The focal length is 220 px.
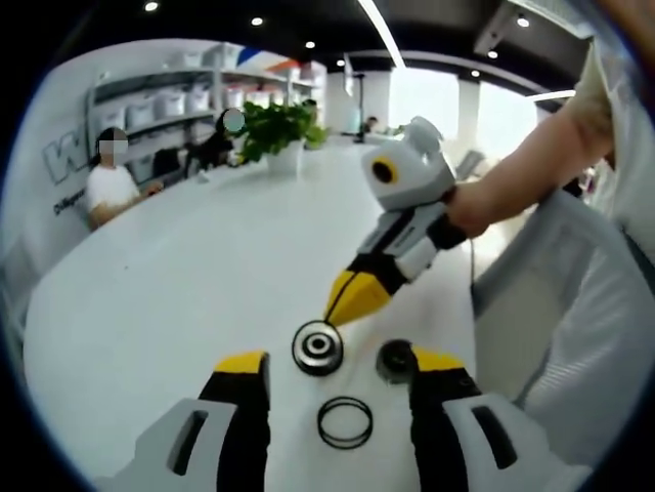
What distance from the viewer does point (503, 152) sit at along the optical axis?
3349mm

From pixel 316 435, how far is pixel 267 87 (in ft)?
12.747

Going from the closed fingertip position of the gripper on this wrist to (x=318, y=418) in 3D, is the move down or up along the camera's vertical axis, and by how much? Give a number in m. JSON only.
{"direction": "down", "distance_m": 0.076}

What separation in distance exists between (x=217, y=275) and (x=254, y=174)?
0.667 metres

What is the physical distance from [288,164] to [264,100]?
2662mm

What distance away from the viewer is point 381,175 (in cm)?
18.7

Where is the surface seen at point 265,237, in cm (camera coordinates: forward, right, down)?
(38.6, -12.7, -2.6)

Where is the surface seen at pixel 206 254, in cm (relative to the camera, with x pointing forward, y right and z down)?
(34.0, -22.9, 0.6)

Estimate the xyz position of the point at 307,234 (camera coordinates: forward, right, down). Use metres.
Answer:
(0.394, -0.049, -0.032)

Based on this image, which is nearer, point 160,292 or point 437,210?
point 437,210

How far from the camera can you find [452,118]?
3.847 meters

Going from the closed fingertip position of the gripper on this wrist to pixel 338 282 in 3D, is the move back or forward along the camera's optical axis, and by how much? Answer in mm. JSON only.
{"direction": "forward", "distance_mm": 70}

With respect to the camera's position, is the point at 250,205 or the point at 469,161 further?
the point at 469,161

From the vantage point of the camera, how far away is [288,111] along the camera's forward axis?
2.091ft

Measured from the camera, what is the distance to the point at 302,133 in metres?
0.677

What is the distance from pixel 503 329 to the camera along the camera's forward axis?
8.38 inches

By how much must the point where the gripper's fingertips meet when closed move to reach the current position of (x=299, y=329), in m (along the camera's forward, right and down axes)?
(0.101, -0.041, 0.024)

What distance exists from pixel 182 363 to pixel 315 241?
0.280m

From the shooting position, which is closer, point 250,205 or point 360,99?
point 250,205

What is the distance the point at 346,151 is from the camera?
4.448ft

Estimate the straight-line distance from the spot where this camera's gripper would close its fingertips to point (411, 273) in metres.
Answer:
0.079

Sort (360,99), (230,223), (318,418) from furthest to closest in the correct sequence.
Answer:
(360,99) → (230,223) → (318,418)

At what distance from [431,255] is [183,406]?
17.5cm

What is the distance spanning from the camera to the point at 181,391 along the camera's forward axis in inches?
5.54

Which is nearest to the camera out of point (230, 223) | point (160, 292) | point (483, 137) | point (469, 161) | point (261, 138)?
point (160, 292)

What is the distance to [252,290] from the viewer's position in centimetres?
27.0

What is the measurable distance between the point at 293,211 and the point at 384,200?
1.038 feet
